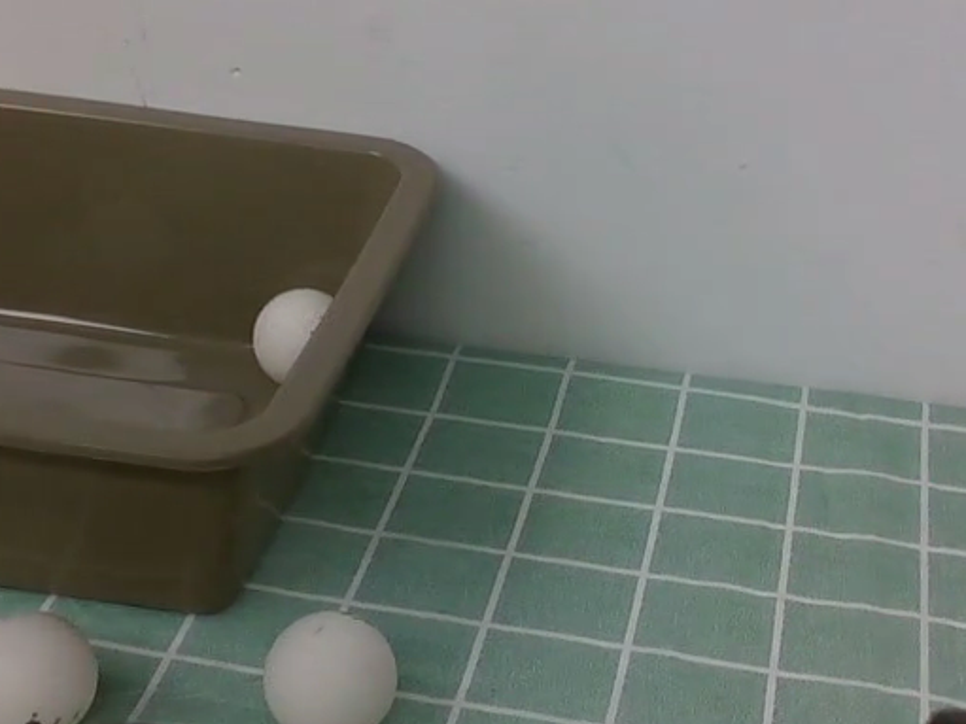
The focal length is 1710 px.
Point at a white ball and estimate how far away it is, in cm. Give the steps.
Position in the image: (333, 660)
Opposite edges: (265, 679), (396, 679)
Size in the image = 396 - 265 = 131 px
Physical size: about 3.9 cm
Distance = focal length * physical size / size in the image = 1710 * 3.9 / 131 = 50.9 cm
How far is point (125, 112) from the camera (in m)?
0.683
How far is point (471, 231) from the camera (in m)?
0.695
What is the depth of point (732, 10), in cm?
61.7
